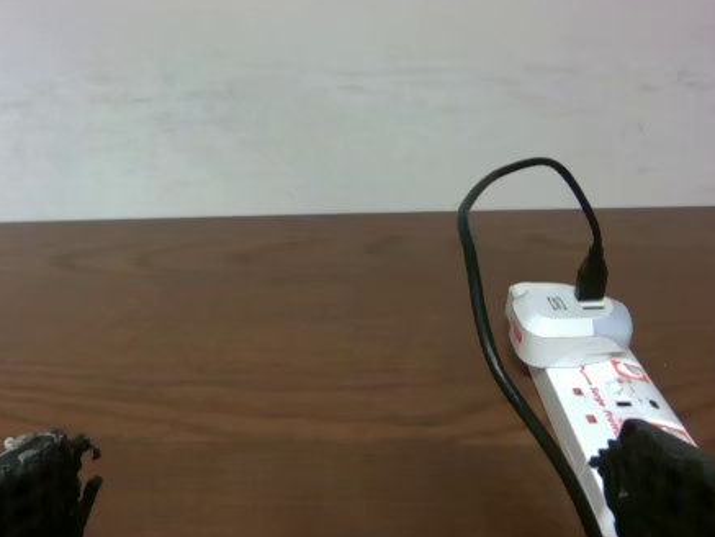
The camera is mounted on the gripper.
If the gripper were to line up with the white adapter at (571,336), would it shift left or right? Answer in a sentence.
To line up with the white adapter at (571,336), the gripper must shift right.
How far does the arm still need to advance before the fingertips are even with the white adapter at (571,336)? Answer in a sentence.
The forward offset of the white adapter at (571,336) from the gripper's fingertips along the gripper's axis is 21.6 centimetres.
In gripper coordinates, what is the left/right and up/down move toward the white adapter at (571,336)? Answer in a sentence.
To center the white adapter at (571,336) on the tool axis, the gripper moves 14.8 centimetres to the right and 9.5 centimetres down.
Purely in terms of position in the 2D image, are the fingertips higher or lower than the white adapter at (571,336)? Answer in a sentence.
In the 2D image, the fingertips appear lower than the white adapter at (571,336).
